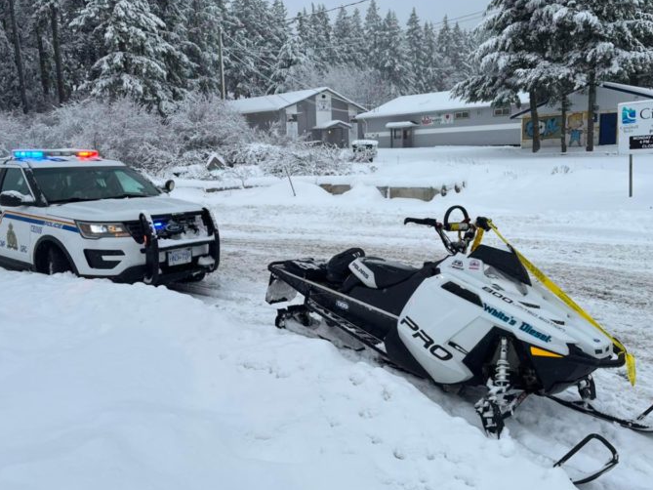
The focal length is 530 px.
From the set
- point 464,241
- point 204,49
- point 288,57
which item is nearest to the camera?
point 464,241

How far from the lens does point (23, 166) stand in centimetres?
705

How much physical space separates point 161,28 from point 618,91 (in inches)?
1126

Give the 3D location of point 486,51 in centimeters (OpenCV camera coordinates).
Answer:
(852, -1032, 2808)

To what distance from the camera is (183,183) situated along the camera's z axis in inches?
740

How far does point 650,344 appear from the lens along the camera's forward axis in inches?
194

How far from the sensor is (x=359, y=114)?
5088 cm

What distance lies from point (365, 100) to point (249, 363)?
65773 mm

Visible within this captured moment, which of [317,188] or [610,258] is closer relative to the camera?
[610,258]

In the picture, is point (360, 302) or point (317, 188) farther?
point (317, 188)

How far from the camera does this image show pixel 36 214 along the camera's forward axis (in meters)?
6.58

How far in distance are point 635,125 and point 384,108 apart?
37112mm

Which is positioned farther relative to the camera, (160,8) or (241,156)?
(160,8)

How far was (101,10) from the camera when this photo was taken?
28531 millimetres

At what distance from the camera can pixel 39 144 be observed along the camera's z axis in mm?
25102

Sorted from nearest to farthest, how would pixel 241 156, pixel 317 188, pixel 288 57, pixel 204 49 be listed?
1. pixel 317 188
2. pixel 241 156
3. pixel 204 49
4. pixel 288 57

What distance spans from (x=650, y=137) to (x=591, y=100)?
1793 centimetres

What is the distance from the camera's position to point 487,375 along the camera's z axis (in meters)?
3.45

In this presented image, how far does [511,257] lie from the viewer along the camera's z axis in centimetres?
353

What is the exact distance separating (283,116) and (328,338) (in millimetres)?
42196

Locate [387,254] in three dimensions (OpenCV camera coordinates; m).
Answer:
(0.98, 0.15, 8.62)

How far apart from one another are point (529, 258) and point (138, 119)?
1969 centimetres

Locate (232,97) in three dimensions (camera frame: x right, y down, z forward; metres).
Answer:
(-10.26, -16.17, 57.35)
